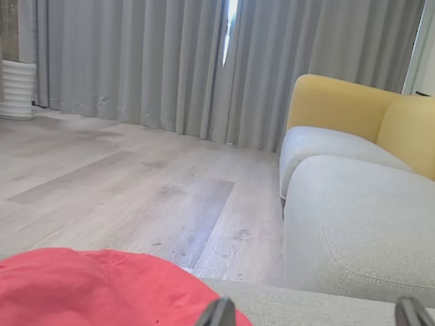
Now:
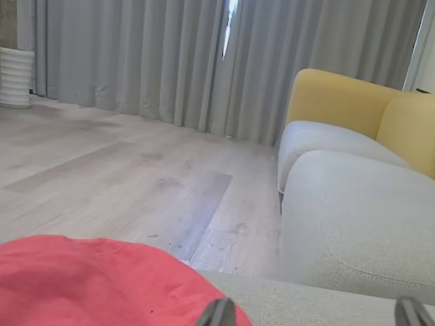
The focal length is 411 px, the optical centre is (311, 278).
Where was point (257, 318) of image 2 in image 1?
[262, 325]
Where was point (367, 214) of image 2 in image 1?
[369, 219]
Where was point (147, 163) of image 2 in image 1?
[149, 171]
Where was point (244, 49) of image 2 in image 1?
[243, 56]
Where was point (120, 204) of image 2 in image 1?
[123, 213]
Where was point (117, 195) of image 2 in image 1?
[120, 204]
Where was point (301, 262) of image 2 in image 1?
[304, 268]
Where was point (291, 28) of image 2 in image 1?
[289, 34]
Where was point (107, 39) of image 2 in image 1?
[108, 50]
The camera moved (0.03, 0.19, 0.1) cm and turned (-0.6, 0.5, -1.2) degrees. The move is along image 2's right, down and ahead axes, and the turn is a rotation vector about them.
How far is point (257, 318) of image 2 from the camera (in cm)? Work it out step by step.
Match in image 1: (262, 325)
Lens distortion: small
Without the rotation = (262, 325) rotated by (0.6, -0.5, 1.2) degrees = (257, 320)
Disparity in y = 320 − 318 = 2 px, too small to triangulate
Depth ≈ 33.8 cm
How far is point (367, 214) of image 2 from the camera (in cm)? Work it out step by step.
Match in image 1: (369, 219)
Lens distortion: small
Without the rotation = (369, 219) rotated by (0.6, -0.5, 1.2) degrees = (367, 216)
Disparity in y = 216 − 214 = 2 px, too small to triangulate
Depth ≈ 79.7 cm
